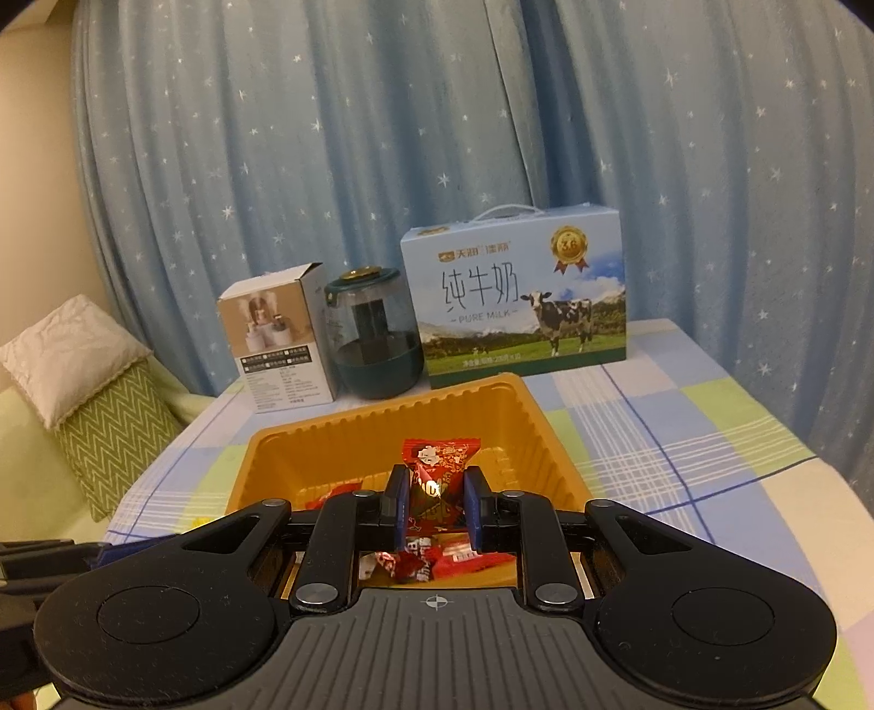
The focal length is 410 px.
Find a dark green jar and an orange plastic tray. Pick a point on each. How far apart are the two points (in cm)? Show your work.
Dark green jar: pixel (377, 356), depth ≈ 52.5 cm
Orange plastic tray: pixel (293, 462), depth ≈ 38.7 cm
Gap across the image ≈ 13.1 cm
Depth gap = 52.5 − 38.7 = 13.8 cm
Distance = √(gap across the image² + depth gap²) = √(13.1² + 13.8²) = 19.0 cm
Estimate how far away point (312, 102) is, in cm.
67.0
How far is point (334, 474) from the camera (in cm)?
39.4
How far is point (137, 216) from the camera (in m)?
1.002
